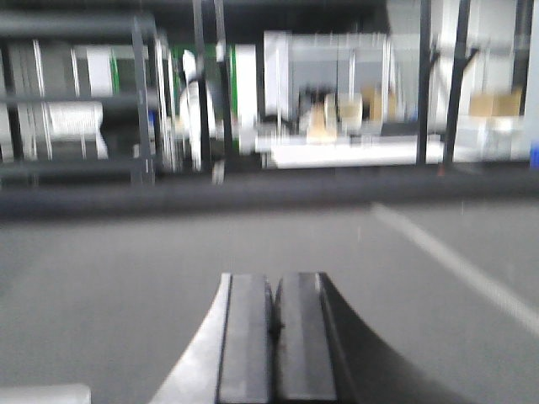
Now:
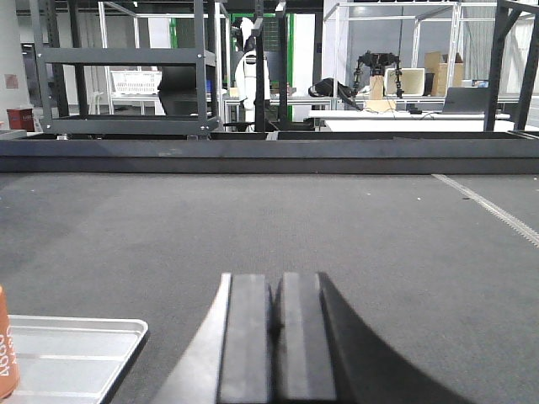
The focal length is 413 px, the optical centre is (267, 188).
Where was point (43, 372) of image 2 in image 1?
out of view
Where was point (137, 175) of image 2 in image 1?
[78, 223]
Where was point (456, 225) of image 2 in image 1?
[393, 259]
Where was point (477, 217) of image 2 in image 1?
[411, 249]
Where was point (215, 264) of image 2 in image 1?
[163, 318]
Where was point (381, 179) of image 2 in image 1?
[324, 215]
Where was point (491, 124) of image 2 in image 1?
[423, 153]
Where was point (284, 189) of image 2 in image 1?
[231, 230]
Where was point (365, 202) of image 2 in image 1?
[309, 239]
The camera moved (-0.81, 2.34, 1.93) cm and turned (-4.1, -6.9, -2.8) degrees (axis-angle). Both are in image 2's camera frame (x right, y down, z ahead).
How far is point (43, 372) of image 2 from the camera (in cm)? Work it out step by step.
Same point in image 1: out of view, so can't triangulate
Depth ≈ 33.9 cm
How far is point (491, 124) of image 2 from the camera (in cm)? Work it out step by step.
Same point in image 1: (423, 153)
Lens distortion: small
Corrected for the turn = (423, 153) rotated by (4.1, 6.9, 2.8) degrees = (487, 130)
Disparity in y = 130 − 124 = 6 px, too small to triangulate
Depth ≈ 181.0 cm
